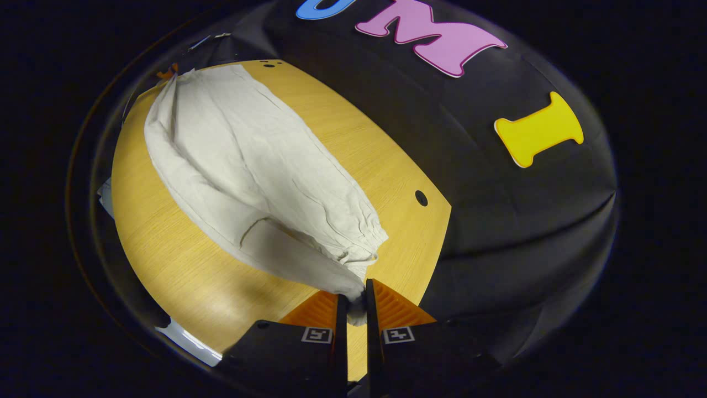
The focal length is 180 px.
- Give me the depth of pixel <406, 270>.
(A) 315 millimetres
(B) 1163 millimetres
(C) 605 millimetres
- (A)
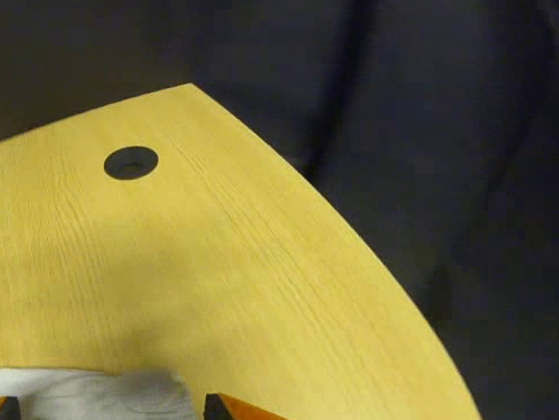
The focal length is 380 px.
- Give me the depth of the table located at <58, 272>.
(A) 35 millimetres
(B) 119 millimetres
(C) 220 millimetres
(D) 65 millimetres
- (C)
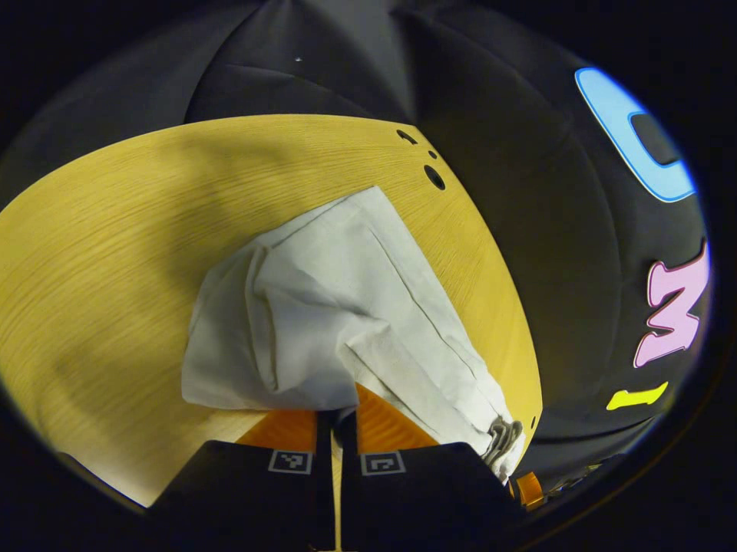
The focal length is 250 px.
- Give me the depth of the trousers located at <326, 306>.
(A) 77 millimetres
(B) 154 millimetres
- (B)
